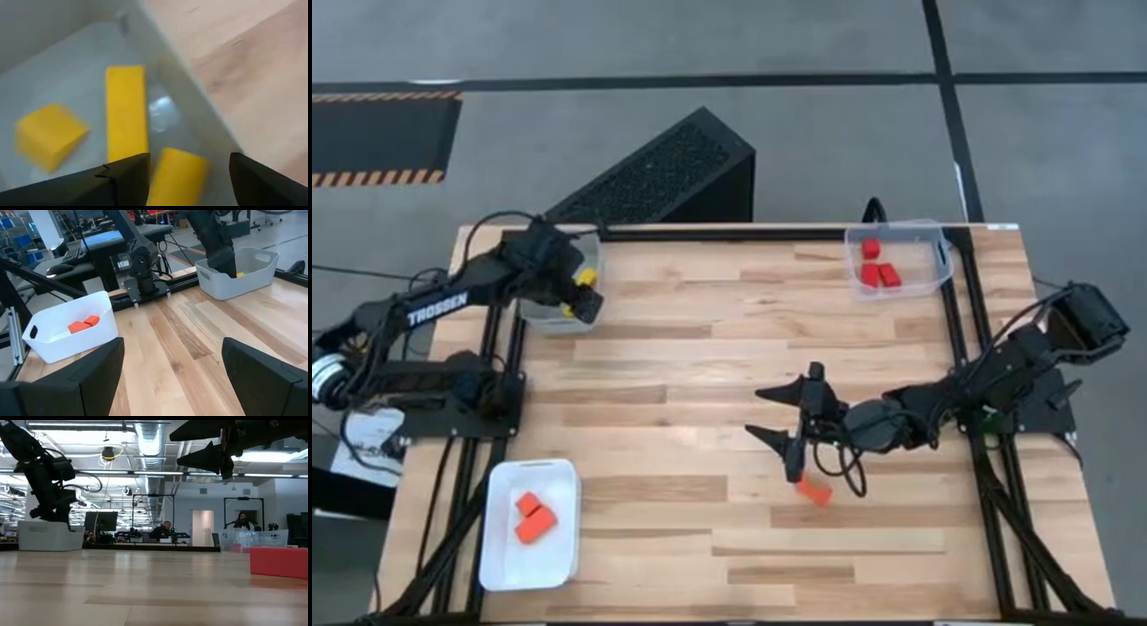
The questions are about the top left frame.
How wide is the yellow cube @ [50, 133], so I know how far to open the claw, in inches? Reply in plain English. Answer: It's about 1.4 inches across.
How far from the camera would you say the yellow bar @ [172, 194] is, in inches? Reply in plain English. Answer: Roughly 4.7 inches from the viewpoint.
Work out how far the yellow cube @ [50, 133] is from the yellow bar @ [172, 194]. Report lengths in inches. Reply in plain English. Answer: 3.3 inches or so.
